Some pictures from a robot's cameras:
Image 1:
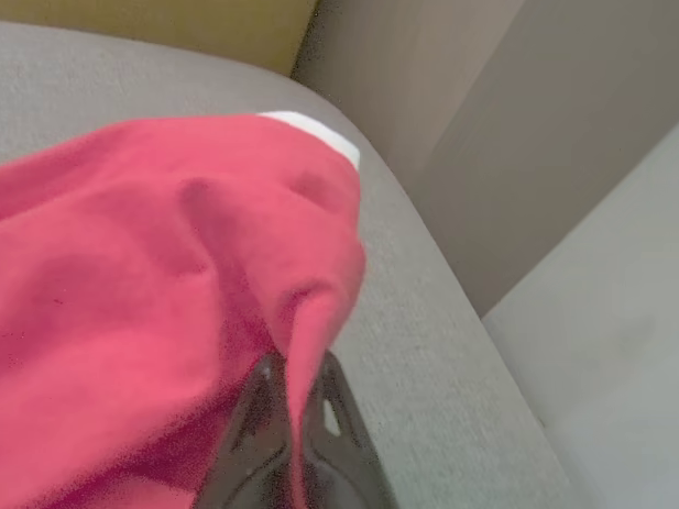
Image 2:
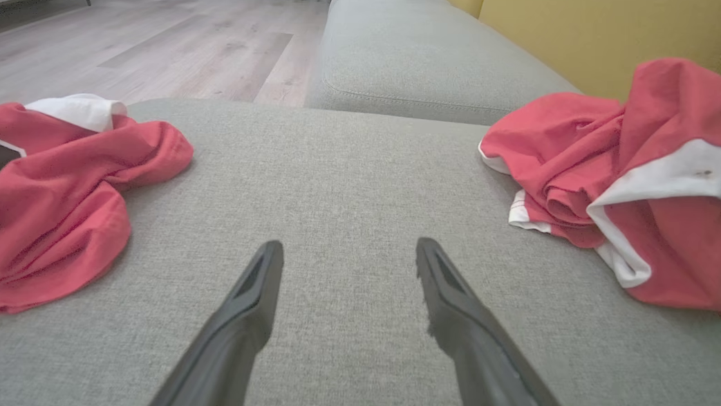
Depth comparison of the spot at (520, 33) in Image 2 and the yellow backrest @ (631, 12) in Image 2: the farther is the spot at (520, 33) in Image 2.
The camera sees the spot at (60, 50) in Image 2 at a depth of 151.3 centimeters.
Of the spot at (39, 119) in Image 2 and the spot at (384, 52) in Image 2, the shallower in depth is the spot at (39, 119) in Image 2.
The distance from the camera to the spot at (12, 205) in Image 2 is 16.1 centimeters.
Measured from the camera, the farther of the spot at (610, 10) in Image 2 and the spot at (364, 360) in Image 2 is the spot at (610, 10) in Image 2.
